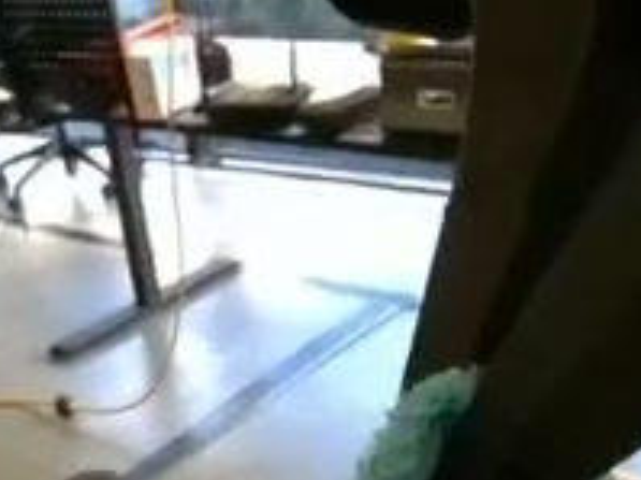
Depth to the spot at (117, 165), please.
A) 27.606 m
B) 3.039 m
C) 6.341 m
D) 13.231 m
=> B
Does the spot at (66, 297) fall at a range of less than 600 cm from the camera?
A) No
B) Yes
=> B
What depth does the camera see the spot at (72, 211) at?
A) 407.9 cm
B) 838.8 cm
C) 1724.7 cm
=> A
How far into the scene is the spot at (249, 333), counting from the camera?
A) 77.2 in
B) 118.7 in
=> B
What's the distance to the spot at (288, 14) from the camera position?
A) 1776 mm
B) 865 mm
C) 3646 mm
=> C
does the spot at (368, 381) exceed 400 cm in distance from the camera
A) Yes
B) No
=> B
